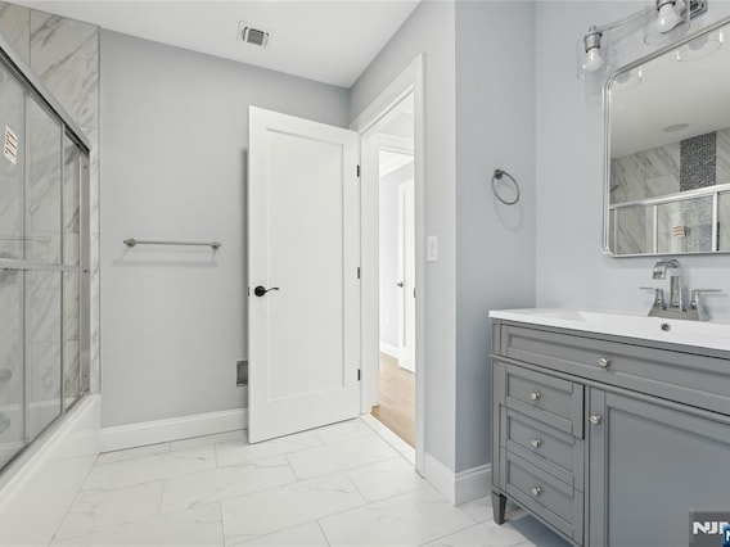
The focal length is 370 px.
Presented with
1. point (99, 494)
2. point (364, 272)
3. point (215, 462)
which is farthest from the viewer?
point (364, 272)

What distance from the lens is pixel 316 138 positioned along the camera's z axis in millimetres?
2474

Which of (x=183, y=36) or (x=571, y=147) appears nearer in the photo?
(x=571, y=147)

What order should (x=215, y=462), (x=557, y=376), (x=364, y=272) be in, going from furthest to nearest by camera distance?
1. (x=364, y=272)
2. (x=215, y=462)
3. (x=557, y=376)

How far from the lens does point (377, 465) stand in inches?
78.9

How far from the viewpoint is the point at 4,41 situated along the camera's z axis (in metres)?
1.21

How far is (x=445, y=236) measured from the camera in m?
1.75

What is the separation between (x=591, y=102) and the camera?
5.45ft

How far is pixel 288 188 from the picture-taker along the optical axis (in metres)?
2.39

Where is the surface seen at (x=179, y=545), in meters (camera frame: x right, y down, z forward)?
(-0.71, 1.04, 1.40)

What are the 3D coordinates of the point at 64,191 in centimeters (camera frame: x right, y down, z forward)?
(-162, -44, 195)

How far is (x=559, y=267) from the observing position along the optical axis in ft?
5.91

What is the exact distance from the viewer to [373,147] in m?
2.77

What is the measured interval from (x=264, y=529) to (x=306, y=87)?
2721 millimetres

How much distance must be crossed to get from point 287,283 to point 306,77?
155cm

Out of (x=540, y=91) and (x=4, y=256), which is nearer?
(x=4, y=256)

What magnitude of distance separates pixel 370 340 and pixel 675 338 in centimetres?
196

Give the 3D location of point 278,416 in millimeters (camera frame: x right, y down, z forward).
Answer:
(-555, 917, 2340)

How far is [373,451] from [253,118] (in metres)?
2.14

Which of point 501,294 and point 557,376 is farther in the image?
point 501,294

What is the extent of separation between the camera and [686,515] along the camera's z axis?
37.8 inches

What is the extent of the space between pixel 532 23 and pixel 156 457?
3.14 meters

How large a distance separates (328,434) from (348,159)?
6.17 feet
